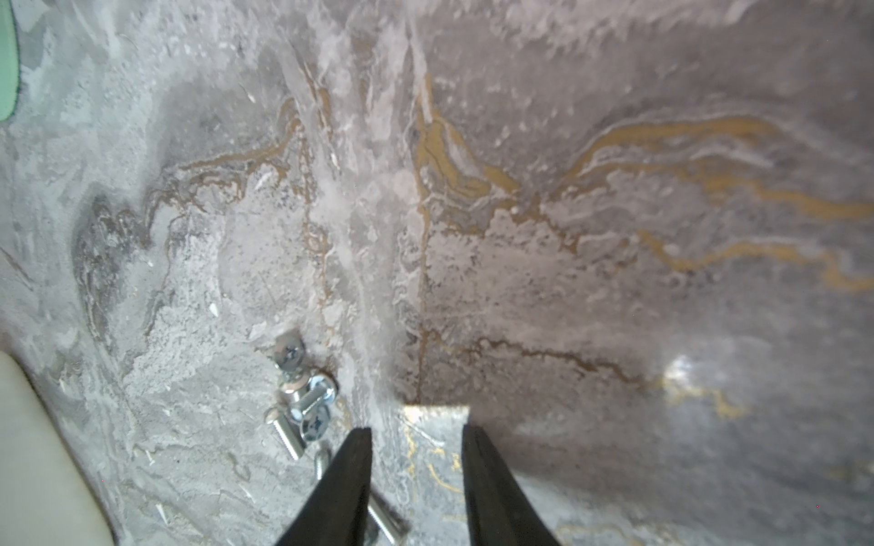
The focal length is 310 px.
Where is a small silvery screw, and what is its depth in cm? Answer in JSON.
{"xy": [274, 417], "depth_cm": 13.2}
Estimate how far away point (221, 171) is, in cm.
11.5
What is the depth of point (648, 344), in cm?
7.1
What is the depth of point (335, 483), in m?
0.070
